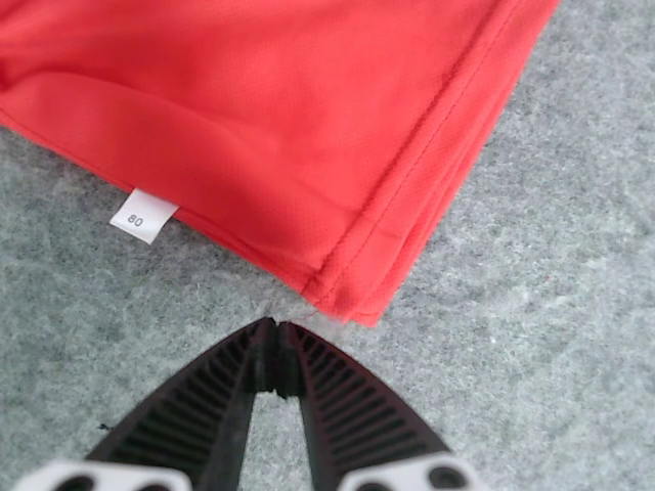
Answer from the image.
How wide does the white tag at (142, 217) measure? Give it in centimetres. Roughly 1.6cm.
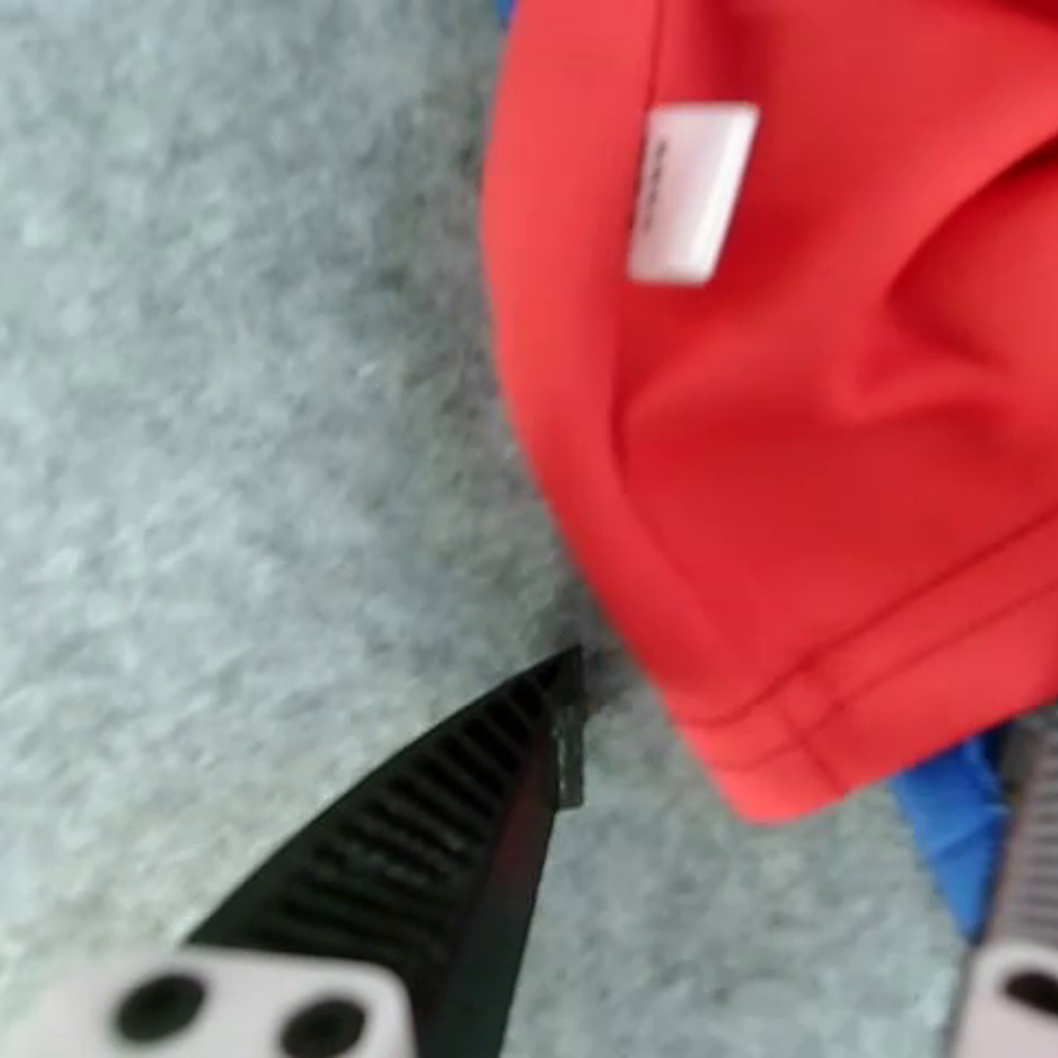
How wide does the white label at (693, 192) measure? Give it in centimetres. Roughly 1.1cm.
